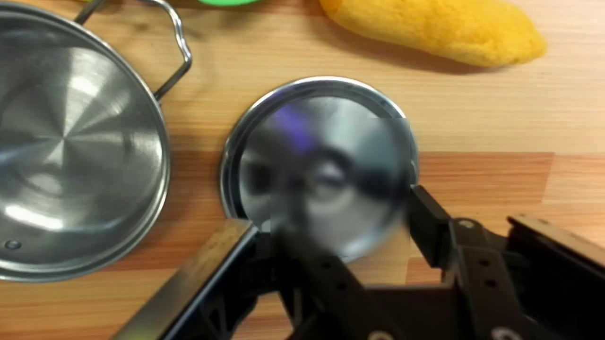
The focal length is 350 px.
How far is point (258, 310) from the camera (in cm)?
19.0
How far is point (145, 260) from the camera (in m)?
0.17
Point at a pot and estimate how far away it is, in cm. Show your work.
Location: (71, 142)
Endpoints: (85, 29), (85, 274)
Span in pixels = 274 − 29 = 245 px
Actual span ≈ 9.2 cm
Distance from the camera = focal length × actual span ÷ span in pixels = 350 × 9.2 ÷ 245 = 13.1 cm
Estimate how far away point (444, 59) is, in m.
0.16
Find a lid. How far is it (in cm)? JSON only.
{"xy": [326, 137], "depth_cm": 16.2}
